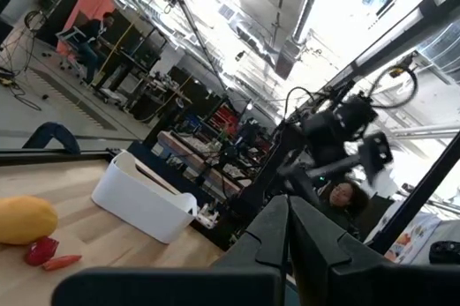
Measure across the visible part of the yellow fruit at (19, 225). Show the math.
Real size ≈ 5.5 cm
Opposite edges: (16, 197), (21, 244)
Size in the image = √((21 − 16)² + (244 − 197)²) = 47 px
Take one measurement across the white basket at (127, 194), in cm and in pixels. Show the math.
Real size ≈ 17.9 cm
Opposite edges: (105, 173), (185, 227)
Size in the image = √((185 − 105)² + (227 − 173)²) = 97 px
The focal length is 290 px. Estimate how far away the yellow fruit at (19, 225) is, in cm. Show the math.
Depth = focal length × real size ÷ size in the image = 290 × 5.5 ÷ 47 = 33.9 cm
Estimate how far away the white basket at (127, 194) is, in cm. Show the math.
Depth = focal length × real size ÷ size in the image = 290 × 17.9 ÷ 97 = 53.5 cm
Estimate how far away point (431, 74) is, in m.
3.267
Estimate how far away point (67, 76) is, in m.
4.378
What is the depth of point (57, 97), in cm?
363.3
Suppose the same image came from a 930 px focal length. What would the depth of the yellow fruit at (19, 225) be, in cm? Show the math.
Depth = focal length × real size ÷ size in the image = 930 × 5.5 ÷ 47 = 108.8 cm
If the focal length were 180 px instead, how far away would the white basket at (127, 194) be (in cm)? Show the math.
Depth = focal length × real size ÷ size in the image = 180 × 17.9 ÷ 97 = 33.2 cm
